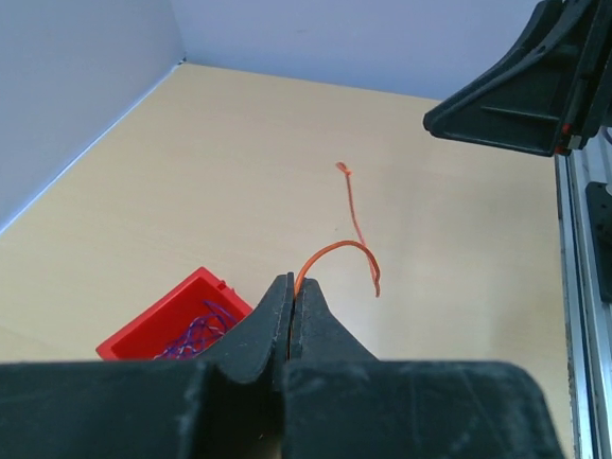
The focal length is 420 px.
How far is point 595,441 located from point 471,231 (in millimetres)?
257

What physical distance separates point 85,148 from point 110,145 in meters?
0.039

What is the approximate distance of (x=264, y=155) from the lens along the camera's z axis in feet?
2.126

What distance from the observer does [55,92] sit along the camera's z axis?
604mm

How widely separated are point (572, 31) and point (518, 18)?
0.464 metres

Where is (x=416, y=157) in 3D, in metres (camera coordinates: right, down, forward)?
(0.169, -0.110, 0.633)

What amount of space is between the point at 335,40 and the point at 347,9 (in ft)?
0.192

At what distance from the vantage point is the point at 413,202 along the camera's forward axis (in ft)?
1.863

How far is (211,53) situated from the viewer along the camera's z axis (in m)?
0.854

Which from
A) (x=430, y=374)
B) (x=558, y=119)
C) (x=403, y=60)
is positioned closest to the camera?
(x=430, y=374)

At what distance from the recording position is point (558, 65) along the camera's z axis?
0.259 meters

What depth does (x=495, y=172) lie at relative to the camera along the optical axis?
23.78 inches

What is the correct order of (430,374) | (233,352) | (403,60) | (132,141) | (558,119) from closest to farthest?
(430,374) < (233,352) < (558,119) < (132,141) < (403,60)

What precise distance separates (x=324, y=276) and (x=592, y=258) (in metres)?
0.323

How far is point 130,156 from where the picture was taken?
66.0 centimetres

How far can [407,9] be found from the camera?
676mm

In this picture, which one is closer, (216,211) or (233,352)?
(233,352)

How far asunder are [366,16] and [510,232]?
17.24 inches

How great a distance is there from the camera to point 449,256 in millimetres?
505

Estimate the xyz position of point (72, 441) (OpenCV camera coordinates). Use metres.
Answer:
(-0.017, 0.015, 0.030)

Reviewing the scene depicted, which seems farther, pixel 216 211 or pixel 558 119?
pixel 216 211

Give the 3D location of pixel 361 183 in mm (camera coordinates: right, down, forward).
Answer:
(79, -65, 597)

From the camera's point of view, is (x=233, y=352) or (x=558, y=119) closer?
(x=233, y=352)
